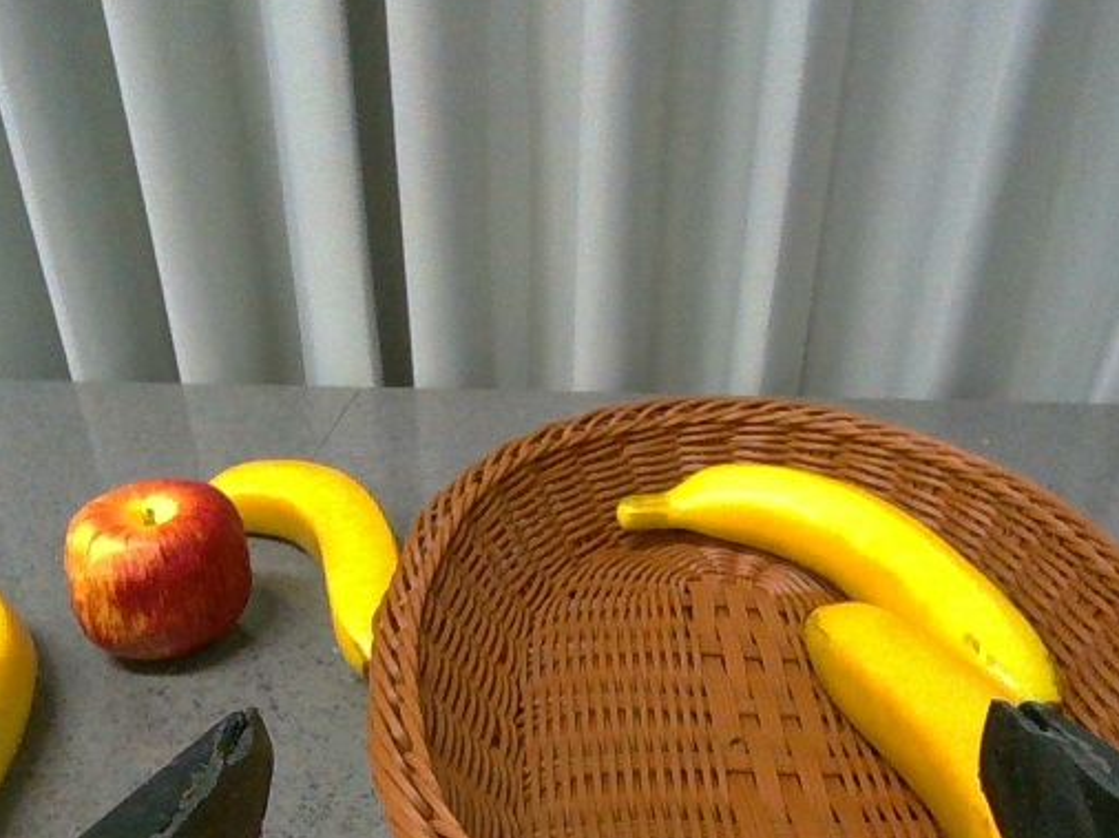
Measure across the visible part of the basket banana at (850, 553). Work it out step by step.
Actual size ≈ 15.7 cm
Opposite edges: (681, 481), (1035, 633)
Size in the image = √((1035 − 681)² + (633 − 481)²) = 385 px
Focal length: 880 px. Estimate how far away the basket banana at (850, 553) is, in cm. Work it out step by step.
Depth = focal length × actual size / size in the image = 880 × 15.7 / 385 = 35.9 cm
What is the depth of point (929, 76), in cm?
54.4
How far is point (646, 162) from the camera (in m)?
0.572
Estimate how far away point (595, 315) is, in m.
0.616
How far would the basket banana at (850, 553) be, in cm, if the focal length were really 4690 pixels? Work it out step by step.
Depth = focal length × actual size / size in the image = 4690 × 15.7 / 385 = 191.3 cm
